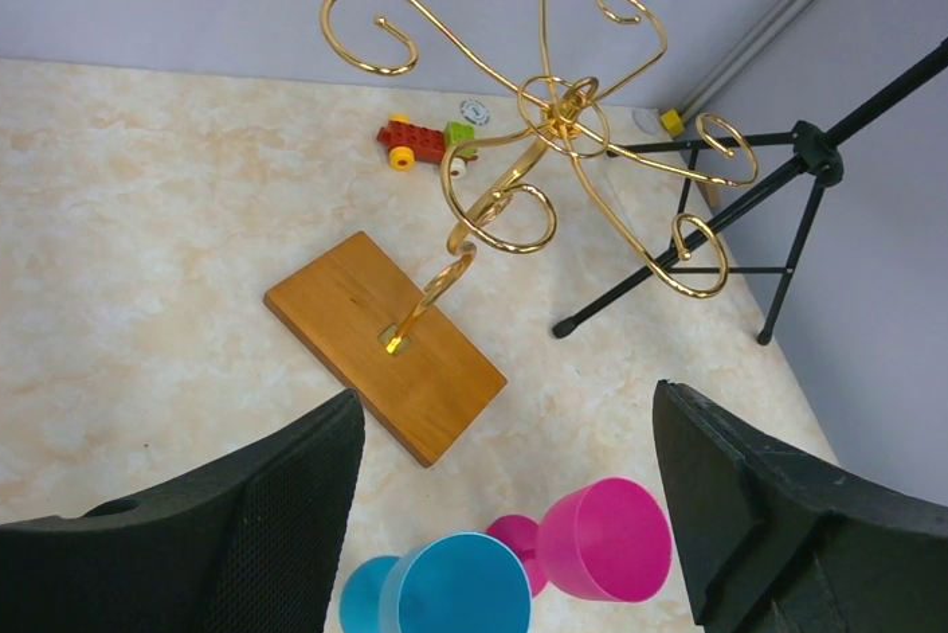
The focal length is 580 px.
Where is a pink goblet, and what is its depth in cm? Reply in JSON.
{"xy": [595, 547], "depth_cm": 42.7}
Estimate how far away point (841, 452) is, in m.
0.875
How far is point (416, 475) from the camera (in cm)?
52.4
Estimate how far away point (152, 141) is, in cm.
53.8
